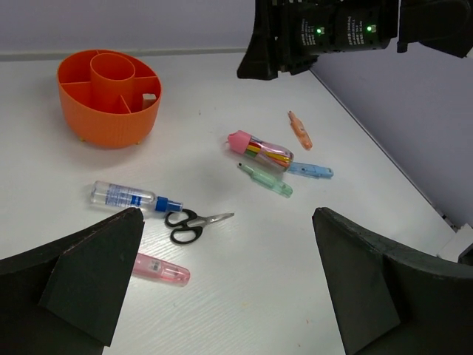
in this photo, which way does the orange tub located at x=104, y=84 have to slide to end up at the scissors: right or left?
Right.
Moving 320 mm along the pointing direction, do the gripper's fingertips overshoot the scissors?
Yes.
With respect to the image's vertical axis, is the scissors displaced down or up from the orange tub located at x=104, y=84?
Down.
